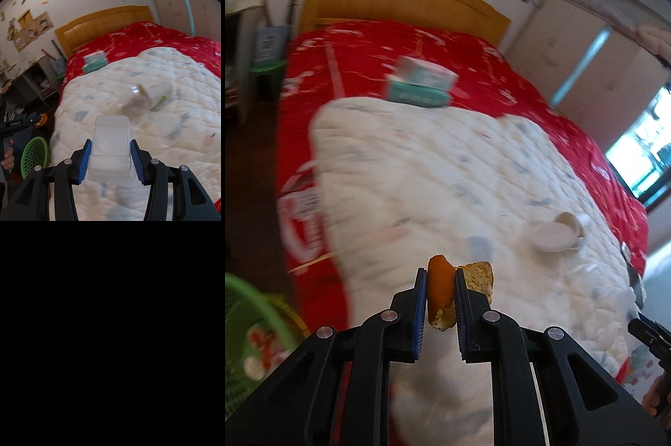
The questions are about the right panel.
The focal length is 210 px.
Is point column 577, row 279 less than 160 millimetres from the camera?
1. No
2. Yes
1. No

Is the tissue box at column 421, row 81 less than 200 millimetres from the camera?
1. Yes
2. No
2. No

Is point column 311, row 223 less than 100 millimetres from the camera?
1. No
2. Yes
1. No

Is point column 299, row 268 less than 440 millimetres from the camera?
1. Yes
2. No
1. Yes

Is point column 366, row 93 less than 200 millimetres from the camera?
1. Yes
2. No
2. No

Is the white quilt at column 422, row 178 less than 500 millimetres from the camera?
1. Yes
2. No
1. Yes

